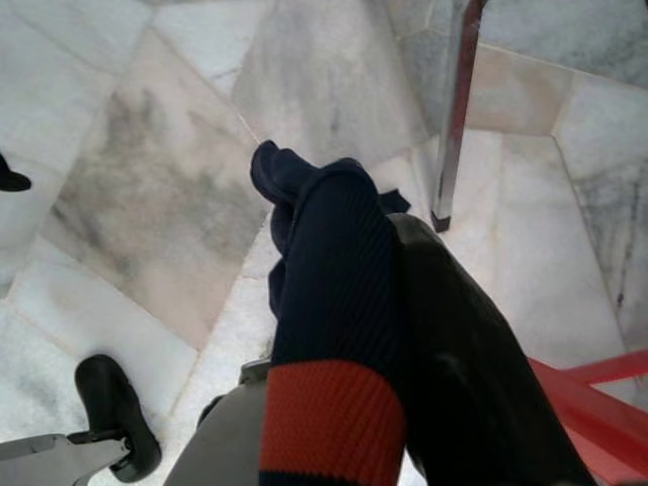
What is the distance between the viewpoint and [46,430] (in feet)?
2.040

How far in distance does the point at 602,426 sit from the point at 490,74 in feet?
1.725

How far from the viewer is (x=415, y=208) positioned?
25.65 inches

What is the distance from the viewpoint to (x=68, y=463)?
445 mm

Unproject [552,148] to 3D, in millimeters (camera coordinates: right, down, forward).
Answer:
(371, -147, 667)

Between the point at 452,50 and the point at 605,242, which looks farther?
the point at 605,242

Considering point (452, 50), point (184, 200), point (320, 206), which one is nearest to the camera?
point (320, 206)

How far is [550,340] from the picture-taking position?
2.148 feet

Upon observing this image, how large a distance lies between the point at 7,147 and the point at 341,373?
78.5 centimetres

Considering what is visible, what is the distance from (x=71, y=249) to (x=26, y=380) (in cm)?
21.2

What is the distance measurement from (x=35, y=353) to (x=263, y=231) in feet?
1.315

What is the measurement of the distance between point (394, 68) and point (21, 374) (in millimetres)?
758

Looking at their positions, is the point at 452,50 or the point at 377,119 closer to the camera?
the point at 452,50

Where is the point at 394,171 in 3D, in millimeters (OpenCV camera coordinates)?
(109, -106, 651)

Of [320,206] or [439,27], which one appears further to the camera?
[439,27]

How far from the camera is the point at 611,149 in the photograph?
2.199ft

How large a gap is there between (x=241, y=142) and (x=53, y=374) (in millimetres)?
464

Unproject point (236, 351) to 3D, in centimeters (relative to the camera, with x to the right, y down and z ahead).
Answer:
(-13.9, 17.7, 63.1)

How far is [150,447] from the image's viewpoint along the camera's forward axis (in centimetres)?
59.9

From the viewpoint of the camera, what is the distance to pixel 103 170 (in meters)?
0.643

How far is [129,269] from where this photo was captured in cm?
63.4

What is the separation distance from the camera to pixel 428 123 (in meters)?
0.657

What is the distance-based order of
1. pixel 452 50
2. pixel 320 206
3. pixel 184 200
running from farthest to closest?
pixel 184 200
pixel 452 50
pixel 320 206
